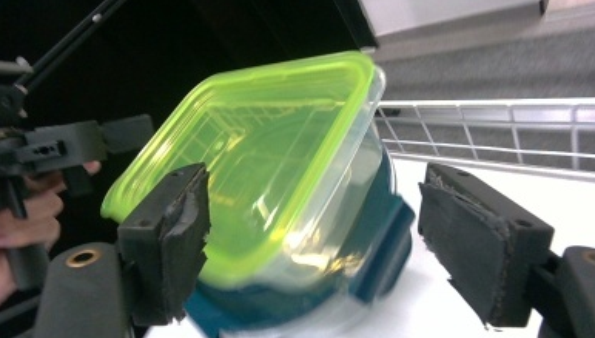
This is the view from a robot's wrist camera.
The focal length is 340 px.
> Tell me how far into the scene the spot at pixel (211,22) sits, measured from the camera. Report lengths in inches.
50.0in
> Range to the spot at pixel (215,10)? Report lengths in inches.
50.2in
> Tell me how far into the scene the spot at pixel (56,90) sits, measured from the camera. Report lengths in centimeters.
92.2cm
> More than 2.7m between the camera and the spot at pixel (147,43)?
no
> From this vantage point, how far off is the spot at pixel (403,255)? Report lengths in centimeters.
15.7cm
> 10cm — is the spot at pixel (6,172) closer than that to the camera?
no
